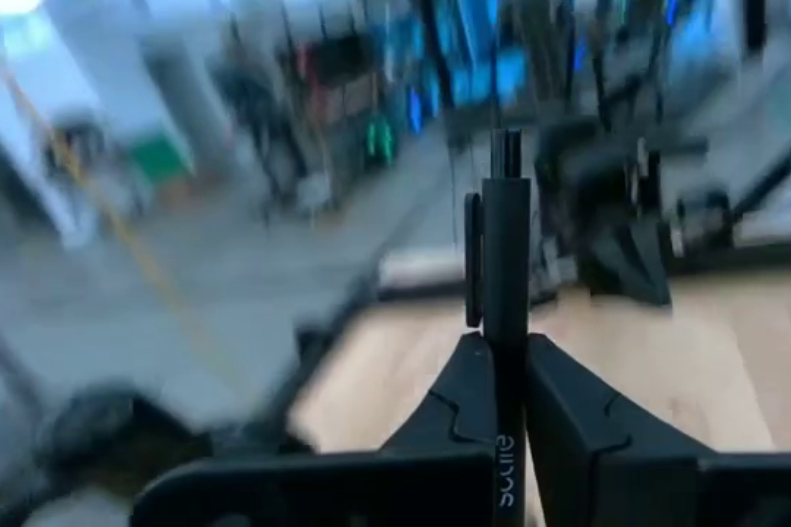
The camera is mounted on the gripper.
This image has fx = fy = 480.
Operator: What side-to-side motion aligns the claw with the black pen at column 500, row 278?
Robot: Left 0.003 meters
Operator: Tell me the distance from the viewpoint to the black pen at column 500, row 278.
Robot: 0.097 meters
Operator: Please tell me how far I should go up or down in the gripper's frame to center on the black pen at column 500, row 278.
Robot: Up 0.020 meters
